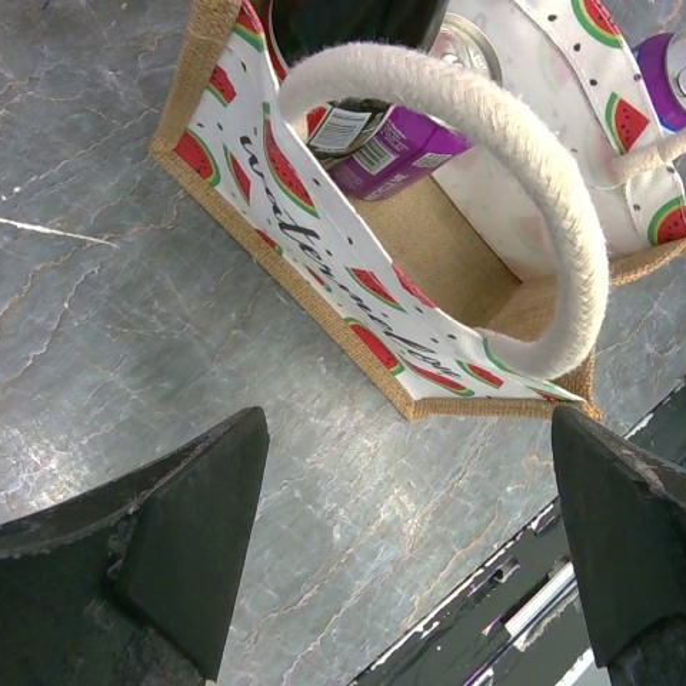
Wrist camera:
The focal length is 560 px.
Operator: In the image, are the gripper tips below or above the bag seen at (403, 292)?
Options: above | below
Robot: below
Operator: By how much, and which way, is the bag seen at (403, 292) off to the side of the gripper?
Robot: left by 0.1 cm
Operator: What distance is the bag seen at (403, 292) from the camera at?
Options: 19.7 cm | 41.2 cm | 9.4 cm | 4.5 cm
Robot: 19.7 cm
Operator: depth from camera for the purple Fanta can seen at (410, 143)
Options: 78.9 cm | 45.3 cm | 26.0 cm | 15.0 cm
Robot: 26.0 cm
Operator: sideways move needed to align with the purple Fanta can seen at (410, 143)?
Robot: right by 0.2 cm
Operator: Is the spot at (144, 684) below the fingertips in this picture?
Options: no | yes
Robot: yes
